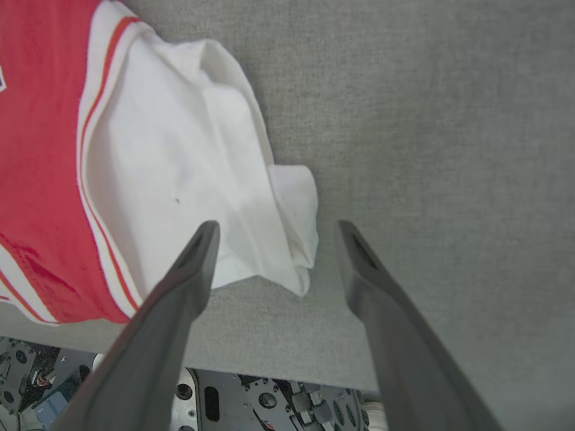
How far away does the spot at [238, 142] sit from the point where this was shot in centimeters? Digits only. Answer: 12.1
Find the distance between the spot at [468, 127] and the camera. Answer in centimeters. Digits only. Answer: 11.5
whats closer to the camera the spot at [528, 187] or the spot at [42, 248] Answer: spot at [528, 187]
Say the depth of the spot at [320, 233]. Answer in centimeters. Digits only. Answer: 13.5
dist the spot at [320, 233] to the spot at [88, 121] in centimeters? Digits only. Answer: 11.9
